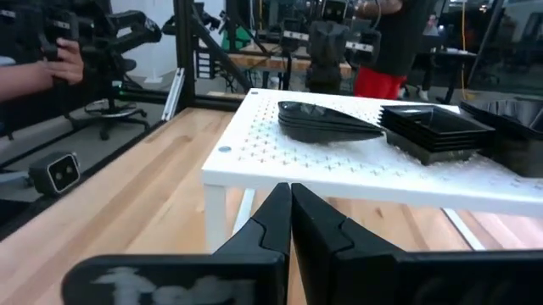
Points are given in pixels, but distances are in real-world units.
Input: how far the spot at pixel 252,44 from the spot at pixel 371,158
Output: ~2016 millimetres
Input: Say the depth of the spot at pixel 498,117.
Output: ~202 millimetres
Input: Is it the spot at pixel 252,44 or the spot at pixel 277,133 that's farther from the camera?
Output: the spot at pixel 252,44
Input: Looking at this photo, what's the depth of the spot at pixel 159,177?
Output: ~445 millimetres
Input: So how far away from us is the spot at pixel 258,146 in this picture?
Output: ~218 millimetres
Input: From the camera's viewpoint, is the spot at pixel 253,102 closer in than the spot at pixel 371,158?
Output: no
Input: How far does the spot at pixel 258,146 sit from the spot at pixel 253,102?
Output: ~119 millimetres
